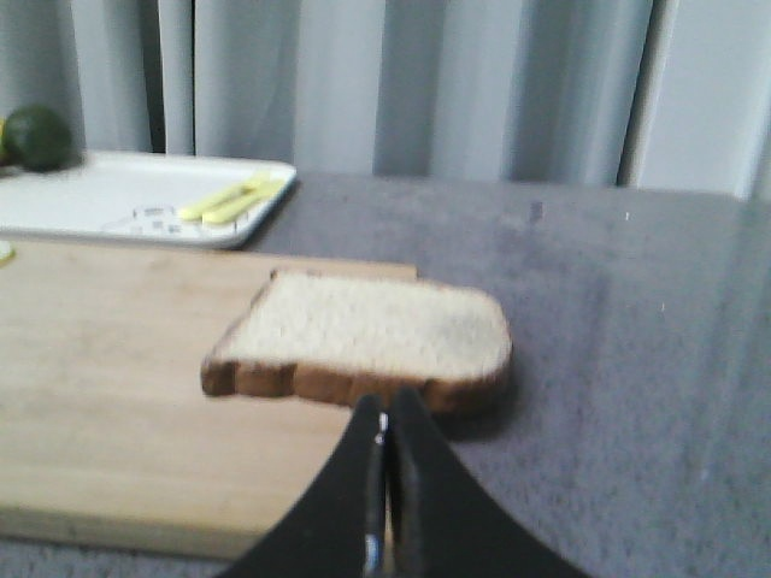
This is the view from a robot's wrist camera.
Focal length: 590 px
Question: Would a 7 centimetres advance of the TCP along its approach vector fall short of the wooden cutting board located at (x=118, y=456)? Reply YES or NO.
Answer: YES

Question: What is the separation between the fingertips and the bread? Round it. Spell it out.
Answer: seventeen centimetres

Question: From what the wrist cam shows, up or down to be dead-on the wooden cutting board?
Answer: down

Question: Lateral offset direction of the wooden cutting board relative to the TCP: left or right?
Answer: left

